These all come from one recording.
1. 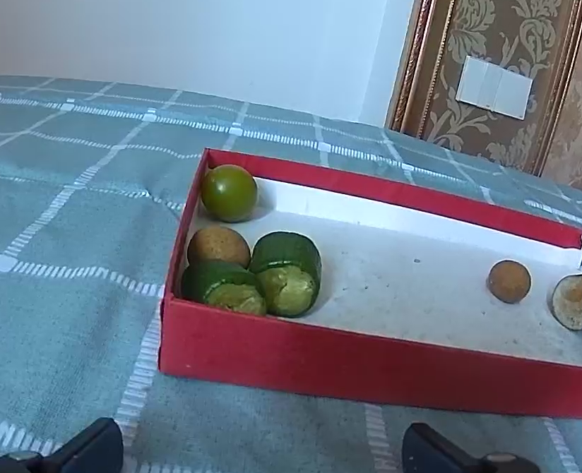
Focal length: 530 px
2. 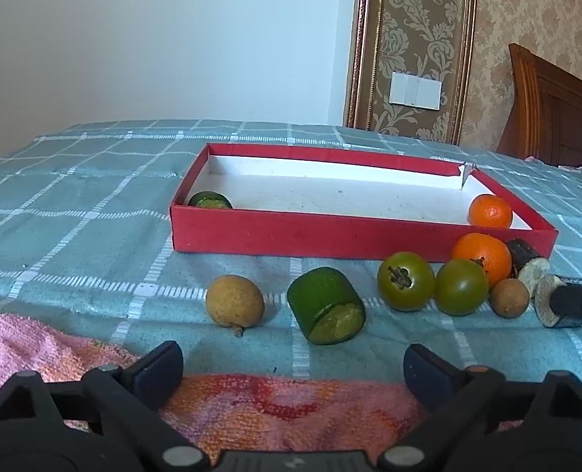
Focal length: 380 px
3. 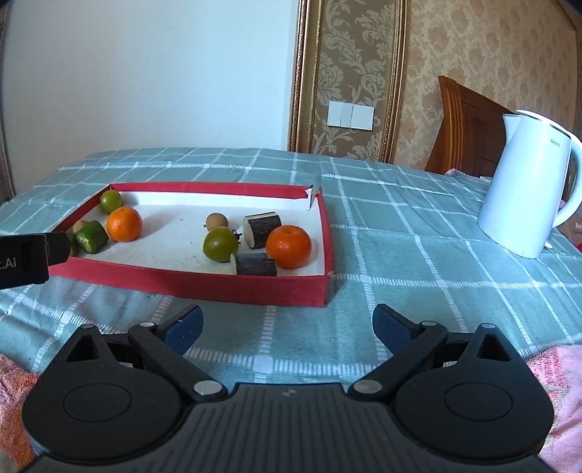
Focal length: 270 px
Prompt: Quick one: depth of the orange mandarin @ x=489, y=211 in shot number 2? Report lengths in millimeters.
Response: 311 mm.

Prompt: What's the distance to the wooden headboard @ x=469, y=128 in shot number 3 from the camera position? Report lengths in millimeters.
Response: 888 mm.

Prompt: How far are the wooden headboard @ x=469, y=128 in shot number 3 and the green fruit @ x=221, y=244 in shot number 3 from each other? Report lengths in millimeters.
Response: 1154 mm.

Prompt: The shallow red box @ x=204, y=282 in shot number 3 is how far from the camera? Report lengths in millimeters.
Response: 203 mm.

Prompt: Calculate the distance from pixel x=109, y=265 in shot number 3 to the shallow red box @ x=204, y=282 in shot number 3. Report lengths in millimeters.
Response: 90 mm.

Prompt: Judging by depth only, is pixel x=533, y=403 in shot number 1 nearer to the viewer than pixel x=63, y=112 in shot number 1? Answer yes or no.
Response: Yes.

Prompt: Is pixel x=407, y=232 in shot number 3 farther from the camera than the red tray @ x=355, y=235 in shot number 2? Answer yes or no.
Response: Yes.

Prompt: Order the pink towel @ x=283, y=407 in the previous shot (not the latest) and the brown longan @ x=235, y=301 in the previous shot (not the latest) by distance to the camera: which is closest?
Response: The pink towel.

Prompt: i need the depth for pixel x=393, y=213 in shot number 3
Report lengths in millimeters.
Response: 406 mm.

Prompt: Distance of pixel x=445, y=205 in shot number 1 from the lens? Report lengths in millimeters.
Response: 364 mm.

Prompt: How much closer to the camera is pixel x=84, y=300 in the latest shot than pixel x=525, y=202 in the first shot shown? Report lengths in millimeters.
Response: 350 mm.

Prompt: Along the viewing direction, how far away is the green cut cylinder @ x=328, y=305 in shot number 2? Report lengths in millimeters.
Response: 168 mm.

